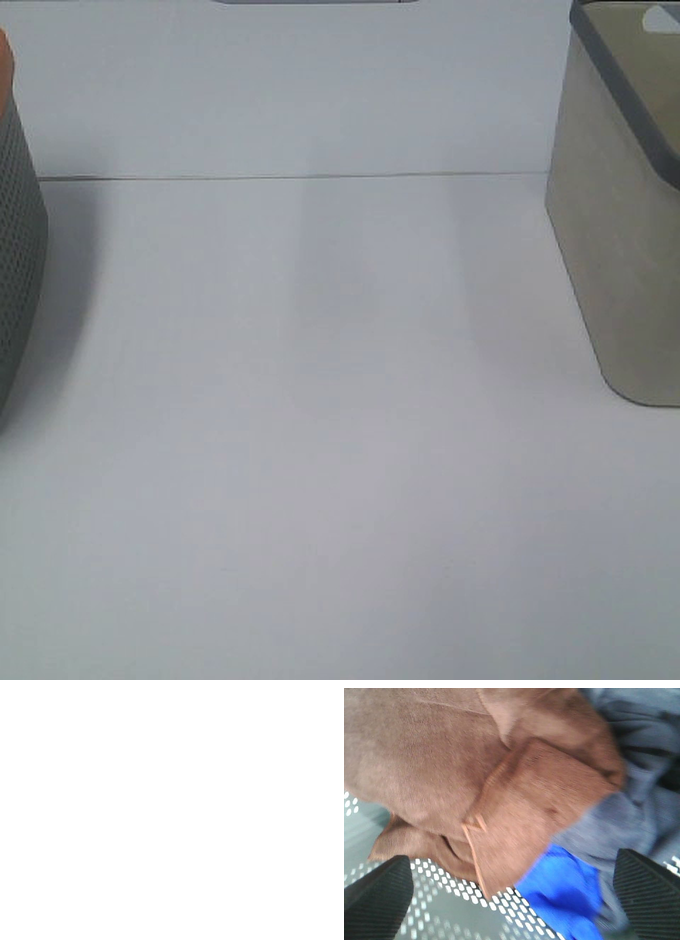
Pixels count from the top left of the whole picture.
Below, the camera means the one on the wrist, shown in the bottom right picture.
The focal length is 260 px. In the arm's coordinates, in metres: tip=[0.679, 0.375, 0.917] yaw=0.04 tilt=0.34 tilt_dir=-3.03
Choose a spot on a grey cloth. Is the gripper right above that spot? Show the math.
Grey cloth: at (638, 793)
Going straight down, the gripper lands at: (554, 791)
Offset right in the picture ≈ 0.065 m
Offset up in the picture ≈ 0.006 m
Picture right, in the arm's axes = (cos(yaw), sin(yaw)) = (cos(0.04), sin(0.04)) = (0.999, 0.040)
Picture up, in the arm's axes = (-sin(yaw), cos(yaw)) = (-0.040, 0.999)
Move = offset right × picture right + offset up × picture up = 0.065 × (0.999, 0.040) + 0.006 × (-0.040, 0.999) = (0.065, 0.009) m
New position = tip + move = (0.679, 0.375) + (0.065, 0.009) = (0.744, 0.384) m
Length of the move = √(0.065² + 0.009²) = 0.066 m
Lined up (within 0.02 m)? 0.066 ≥ 0.02, so no
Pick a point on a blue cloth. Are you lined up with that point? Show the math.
Blue cloth: at (567, 890)
Going straight down, the gripper lands at: (554, 791)
Offset right in the picture ≈ 0.021 m
Offset up in the picture ≈ -0.099 m
Picture right, in the arm's axes = (cos(yaw), sin(yaw)) = (cos(0.04), sin(0.04)) = (0.999, 0.040)
Picture up, in the arm's axes = (-sin(yaw), cos(yaw)) = (-0.040, 0.999)
Move = offset right × picture right + offset up × picture up = 0.021 × (0.999, 0.040) + (-0.099) × (-0.040, 0.999) = (0.025, -0.098) m
New position = tip + move = (0.679, 0.375) + (0.025, -0.098) = (0.704, 0.277) m
Length of the move = √(0.025² + (-0.098)²) = 0.101 m
Lined up (within 0.02 m)? 0.101 ≥ 0.02, so no
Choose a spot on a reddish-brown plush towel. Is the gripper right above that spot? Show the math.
Reddish-brown plush towel: at (501, 787)
Going straight down, the gripper lands at: (554, 791)
Offset right in the picture ≈ -0.040 m
Offset up in the picture ≈ 0.007 m
Picture right, in the arm's axes = (cos(yaw), sin(yaw)) = (cos(0.04), sin(0.04)) = (0.999, 0.040)
Picture up, in the arm's axes = (-sin(yaw), cos(yaw)) = (-0.040, 0.999)
Move = offset right × picture right + offset up × picture up = -0.040 × (0.999, 0.040) + 0.007 × (-0.040, 0.999) = (-0.040, 0.005) m
New position = tip + move = (0.679, 0.375) + (-0.040, 0.005) = (0.639, 0.380) m
Length of the move = √((-0.040)² + 0.005²) = 0.040 m
Lined up (within 0.02 m)? 0.040 ≥ 0.02, so no
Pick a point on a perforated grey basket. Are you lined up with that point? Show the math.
Perforated grey basket: at (443, 908)
Going straight down, the gripper lands at: (554, 791)
Offset right in the picture ≈ -0.090 m
Offset up in the picture ≈ -0.119 m
Picture right, in the arm's axes = (cos(yaw), sin(yaw)) = (cos(0.04), sin(0.04)) = (0.999, 0.040)
Picture up, in the arm's axes = (-sin(yaw), cos(yaw)) = (-0.040, 0.999)
Move = offset right × picture right + offset up × picture up = -0.090 × (0.999, 0.040) + (-0.119) × (-0.040, 0.999) = (-0.085, -0.122) m
New position = tip + move = (0.679, 0.375) + (-0.085, -0.122) = (0.594, 0.253) m
Length of the move = √((-0.085)² + (-0.122)²) = 0.149 m
Lined up (within 0.02 m)? 0.149 ≥ 0.02, so no
